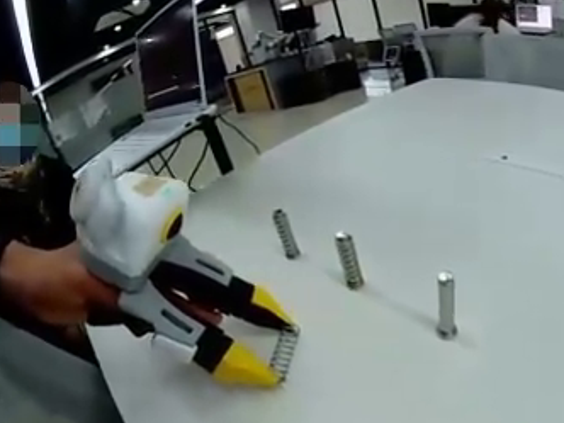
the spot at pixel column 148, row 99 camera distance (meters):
0.83
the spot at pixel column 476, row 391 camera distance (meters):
0.19
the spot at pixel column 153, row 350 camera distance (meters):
0.34
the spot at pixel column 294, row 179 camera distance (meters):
0.61
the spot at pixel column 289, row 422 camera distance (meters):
0.22
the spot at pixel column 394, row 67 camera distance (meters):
5.00
